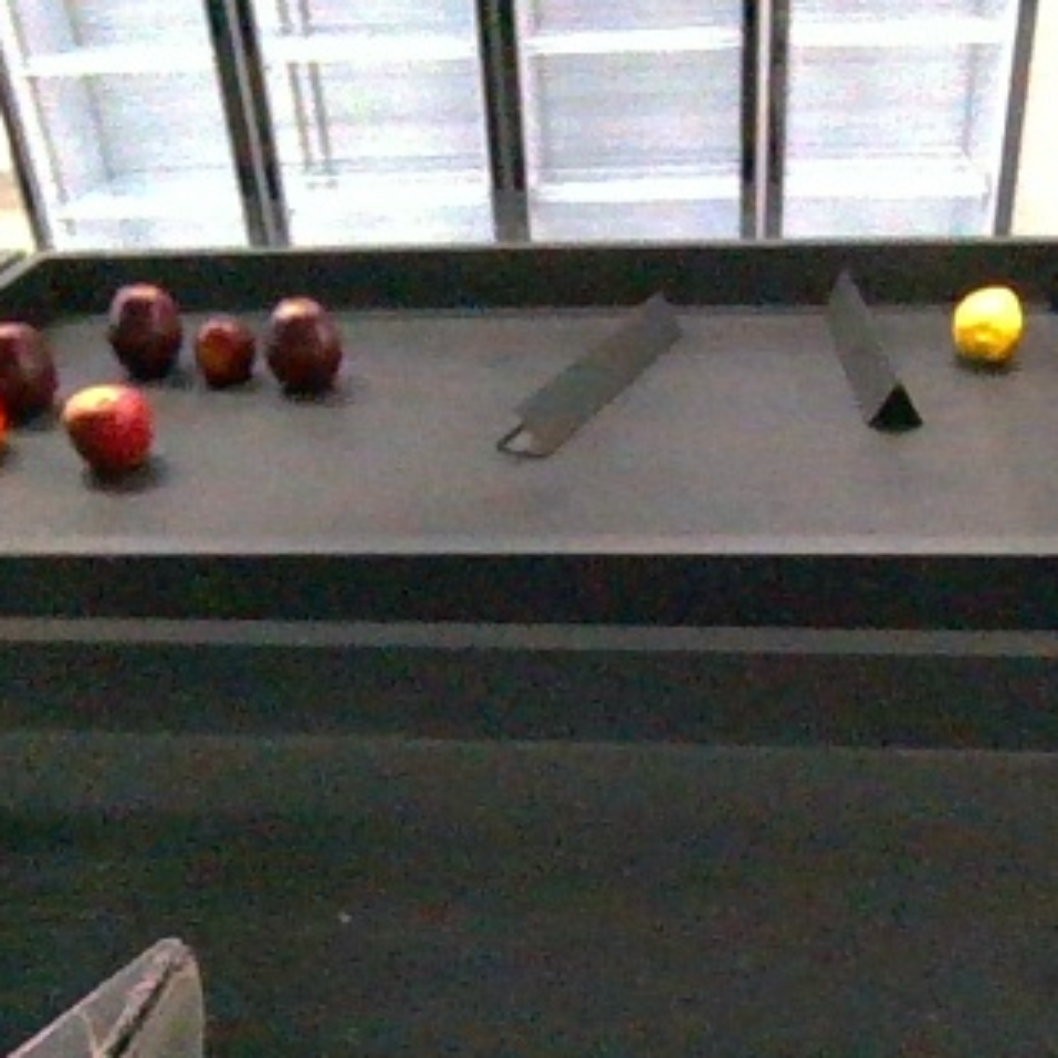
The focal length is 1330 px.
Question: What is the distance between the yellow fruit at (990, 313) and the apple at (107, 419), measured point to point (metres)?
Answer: It's about 0.8 metres.

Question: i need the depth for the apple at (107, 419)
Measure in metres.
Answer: The camera is 1.1 metres from the apple at (107, 419).

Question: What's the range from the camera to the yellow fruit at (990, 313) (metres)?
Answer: It's about 1.3 metres away.

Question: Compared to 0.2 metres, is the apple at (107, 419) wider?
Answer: No.

